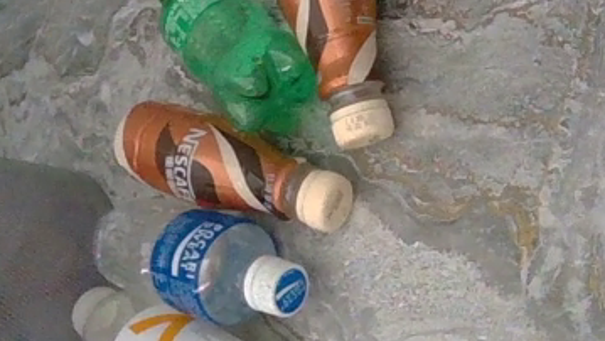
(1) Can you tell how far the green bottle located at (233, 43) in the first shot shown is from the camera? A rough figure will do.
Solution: around 38 cm
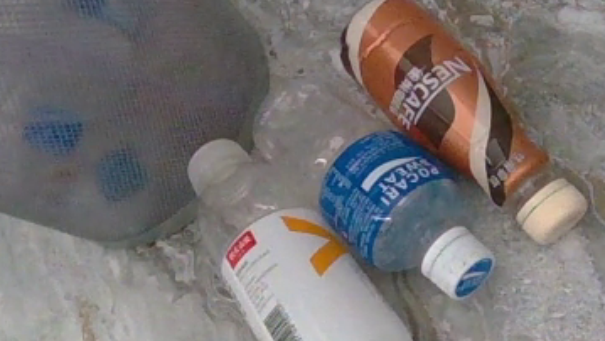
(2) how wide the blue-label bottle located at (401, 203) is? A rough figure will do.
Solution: around 6 cm
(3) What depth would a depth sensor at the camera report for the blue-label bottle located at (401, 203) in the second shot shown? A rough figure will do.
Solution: around 32 cm
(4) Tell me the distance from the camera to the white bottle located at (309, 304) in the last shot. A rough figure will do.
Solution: around 32 cm
